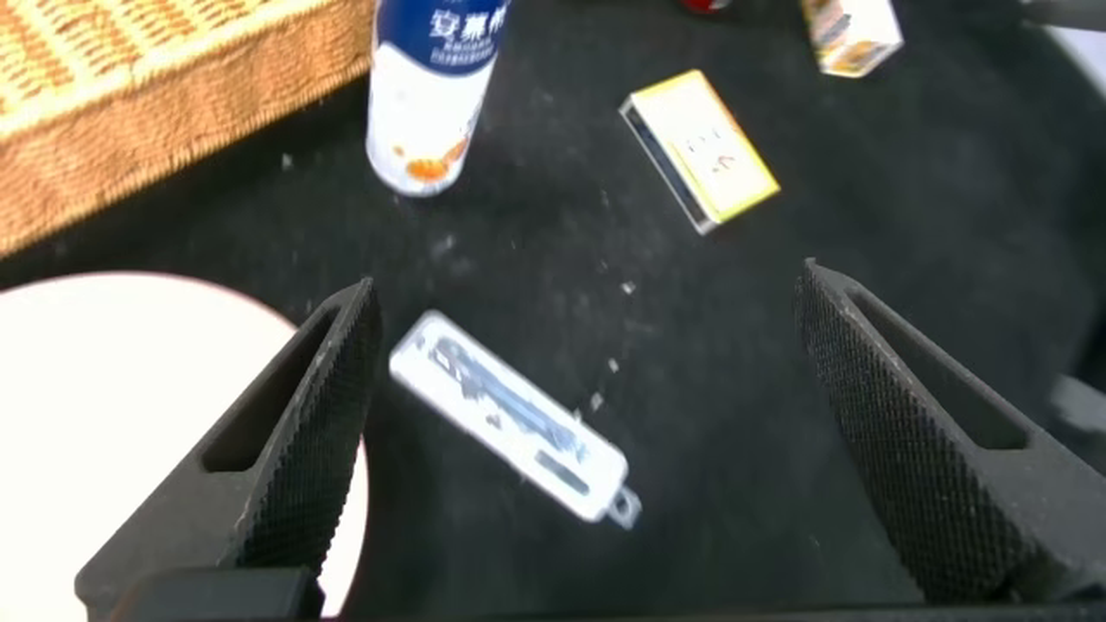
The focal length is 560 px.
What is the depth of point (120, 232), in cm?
25.0
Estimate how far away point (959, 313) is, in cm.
40.1
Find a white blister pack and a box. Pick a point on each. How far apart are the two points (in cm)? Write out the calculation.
White blister pack: pixel (443, 365), depth ≈ 26.6 cm
Box: pixel (681, 121), depth ≈ 35.3 cm
Offset across the image ≈ 19.9 cm
Depth offset = 35.3 - 26.6 = 8.7 cm
Straight-line distance = √(offset across the image² + depth offset²) = √(19.9² + 8.7²) = 21.7 cm
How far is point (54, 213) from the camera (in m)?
0.236
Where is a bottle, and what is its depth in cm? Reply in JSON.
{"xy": [436, 35], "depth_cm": 19.1}
